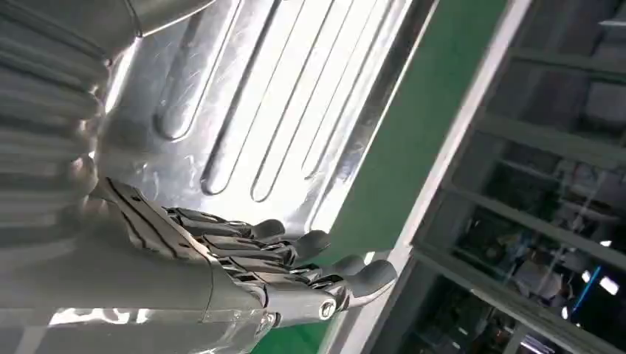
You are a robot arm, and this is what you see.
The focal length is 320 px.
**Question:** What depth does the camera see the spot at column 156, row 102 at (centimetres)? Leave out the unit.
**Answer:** 17.7

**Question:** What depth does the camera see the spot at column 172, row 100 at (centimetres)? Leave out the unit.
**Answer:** 18.3

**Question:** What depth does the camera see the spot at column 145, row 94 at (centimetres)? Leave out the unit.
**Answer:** 17.1

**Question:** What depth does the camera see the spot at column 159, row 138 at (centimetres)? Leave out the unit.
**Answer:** 18.5

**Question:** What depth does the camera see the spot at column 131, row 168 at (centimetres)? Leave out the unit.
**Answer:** 18.0

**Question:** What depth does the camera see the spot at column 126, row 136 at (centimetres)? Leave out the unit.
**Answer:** 17.2

